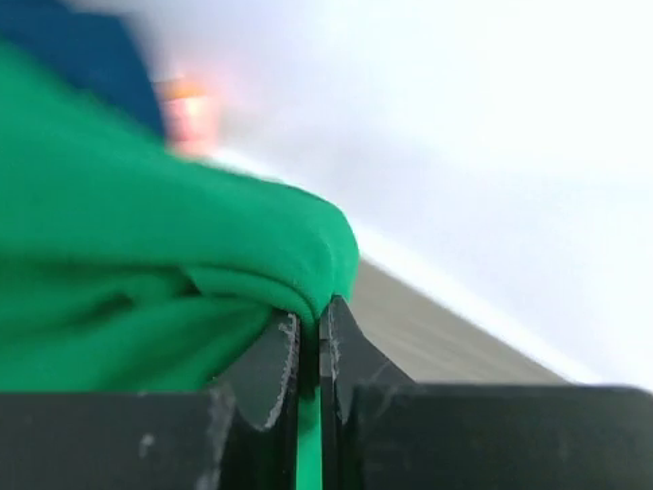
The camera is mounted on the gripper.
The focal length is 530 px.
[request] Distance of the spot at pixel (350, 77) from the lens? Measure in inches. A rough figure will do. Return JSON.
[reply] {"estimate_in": 17}
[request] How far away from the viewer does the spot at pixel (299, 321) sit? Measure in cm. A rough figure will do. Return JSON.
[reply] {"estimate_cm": 12}
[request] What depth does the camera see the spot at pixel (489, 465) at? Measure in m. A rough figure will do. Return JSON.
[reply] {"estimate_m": 0.03}
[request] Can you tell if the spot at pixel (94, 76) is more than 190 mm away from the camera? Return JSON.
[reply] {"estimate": true}
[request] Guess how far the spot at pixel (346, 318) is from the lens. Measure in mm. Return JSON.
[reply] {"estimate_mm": 121}
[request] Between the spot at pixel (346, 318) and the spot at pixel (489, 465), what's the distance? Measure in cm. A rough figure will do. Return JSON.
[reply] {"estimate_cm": 9}
